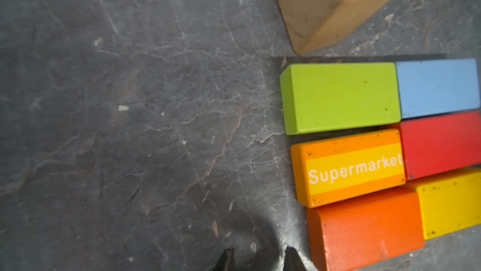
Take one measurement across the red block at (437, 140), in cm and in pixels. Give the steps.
True size ~ 3.0 cm
Endpoints: (432, 117), (445, 171)
Size in the image = sqrt((445 - 432)**2 + (171 - 117)**2) = 56 px
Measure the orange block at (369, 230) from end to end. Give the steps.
True size ~ 6.2 cm
Endpoints: (310, 245), (421, 218)
Size in the image = sqrt((421 - 310)**2 + (245 - 218)**2) = 114 px
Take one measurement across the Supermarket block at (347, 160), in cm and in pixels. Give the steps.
True size ~ 2.8 cm
Endpoints: (343, 137), (353, 196)
Size in the image = sqrt((353 - 343)**2 + (196 - 137)**2) = 60 px
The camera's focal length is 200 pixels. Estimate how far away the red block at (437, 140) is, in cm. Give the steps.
Depth = focal length * true size / size in the image = 200 * 3.0 / 56 = 10.7 cm
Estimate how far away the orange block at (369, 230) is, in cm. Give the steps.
Depth = focal length * true size / size in the image = 200 * 6.2 / 114 = 10.9 cm
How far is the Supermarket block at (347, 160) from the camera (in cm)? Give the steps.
Depth = focal length * true size / size in the image = 200 * 2.8 / 60 = 9.3 cm
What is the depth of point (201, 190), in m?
0.095
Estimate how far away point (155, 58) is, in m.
0.091
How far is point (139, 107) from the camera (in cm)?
8.9
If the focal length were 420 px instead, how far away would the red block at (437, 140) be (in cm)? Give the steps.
Depth = focal length * true size / size in the image = 420 * 3.0 / 56 = 22.5 cm
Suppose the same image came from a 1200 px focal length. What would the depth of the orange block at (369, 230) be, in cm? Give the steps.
Depth = focal length * true size / size in the image = 1200 * 6.2 / 114 = 65.3 cm
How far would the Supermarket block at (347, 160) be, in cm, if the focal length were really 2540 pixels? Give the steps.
Depth = focal length * true size / size in the image = 2540 * 2.8 / 60 = 118.5 cm
